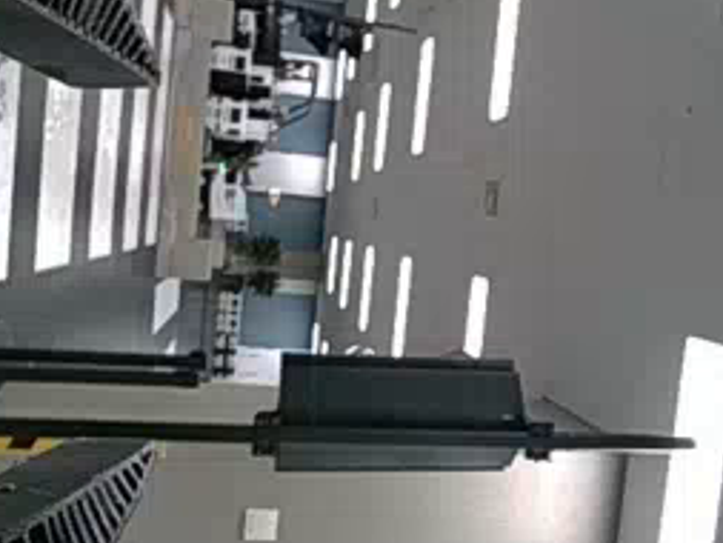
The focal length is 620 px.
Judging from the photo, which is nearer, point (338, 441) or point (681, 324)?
point (338, 441)

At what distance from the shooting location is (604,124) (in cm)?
291.5

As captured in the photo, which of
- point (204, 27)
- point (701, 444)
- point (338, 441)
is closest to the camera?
point (338, 441)

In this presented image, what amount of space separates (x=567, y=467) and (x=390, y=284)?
4.69m

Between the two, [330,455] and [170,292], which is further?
[170,292]

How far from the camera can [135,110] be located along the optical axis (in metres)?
4.63

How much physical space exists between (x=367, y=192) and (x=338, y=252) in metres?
2.05

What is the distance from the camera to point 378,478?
2396 millimetres

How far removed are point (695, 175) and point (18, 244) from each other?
2792 mm

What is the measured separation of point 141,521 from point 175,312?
5.58 metres

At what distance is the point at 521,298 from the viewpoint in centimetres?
371.7

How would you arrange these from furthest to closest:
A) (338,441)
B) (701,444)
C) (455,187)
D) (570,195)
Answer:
(455,187)
(570,195)
(701,444)
(338,441)

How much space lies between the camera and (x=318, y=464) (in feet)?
5.62

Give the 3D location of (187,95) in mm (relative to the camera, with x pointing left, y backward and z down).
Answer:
(1805, -6458, -1830)

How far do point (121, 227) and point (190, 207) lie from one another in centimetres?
196.4

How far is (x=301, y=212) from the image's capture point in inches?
452.27

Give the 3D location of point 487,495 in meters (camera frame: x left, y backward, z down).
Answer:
(-0.507, -2.476, 0.903)

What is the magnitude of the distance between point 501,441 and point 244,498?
3.592 feet

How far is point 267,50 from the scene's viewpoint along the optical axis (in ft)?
27.69

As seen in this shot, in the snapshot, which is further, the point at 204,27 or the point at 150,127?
the point at 204,27

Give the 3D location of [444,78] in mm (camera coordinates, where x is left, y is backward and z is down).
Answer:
(-764, -5617, -1771)

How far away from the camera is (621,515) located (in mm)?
2576

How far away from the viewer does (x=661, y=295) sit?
2.42m
